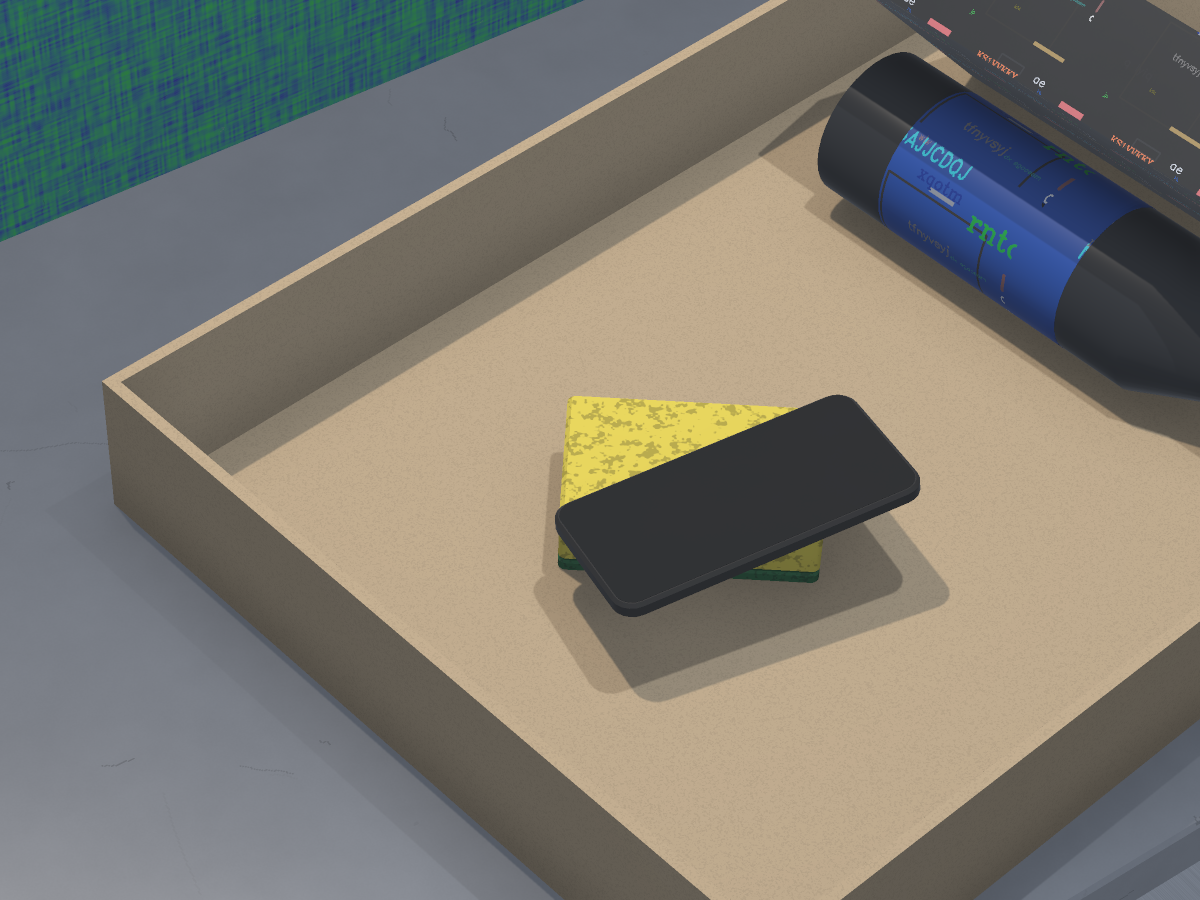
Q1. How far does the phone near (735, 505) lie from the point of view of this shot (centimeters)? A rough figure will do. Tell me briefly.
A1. Approximately 140 centimeters.

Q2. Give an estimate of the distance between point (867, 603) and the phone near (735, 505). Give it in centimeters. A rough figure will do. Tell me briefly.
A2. Roughly 8 centimeters in a straight line.

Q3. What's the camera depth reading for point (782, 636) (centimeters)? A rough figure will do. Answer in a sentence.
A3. I'd say 142 centimeters.

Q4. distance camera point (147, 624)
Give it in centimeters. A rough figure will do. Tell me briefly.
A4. Approximately 142 centimeters.

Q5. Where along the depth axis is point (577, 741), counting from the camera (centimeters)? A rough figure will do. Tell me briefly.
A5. 137 centimeters.

